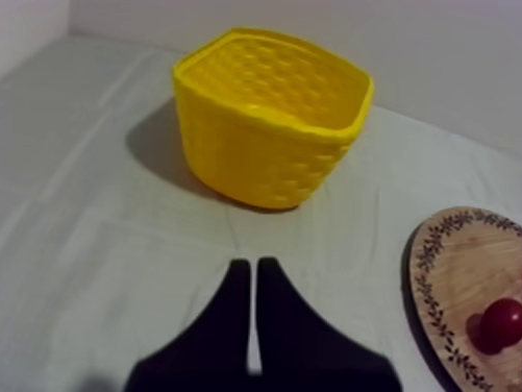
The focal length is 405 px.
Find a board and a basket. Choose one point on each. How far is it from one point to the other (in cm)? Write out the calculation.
Board: pixel (461, 272), depth ≈ 40.7 cm
Basket: pixel (263, 137), depth ≈ 35.5 cm
Gap in the image plane ≈ 26.8 cm
Depth gap = 40.7 - 35.5 = 5.2 cm
Straight-line distance = √(gap in the image plane² + depth gap²) = √(26.8² + 5.2²) = 27.3 cm
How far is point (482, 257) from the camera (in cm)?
43.2
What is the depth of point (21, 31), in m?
0.552
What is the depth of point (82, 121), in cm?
49.5
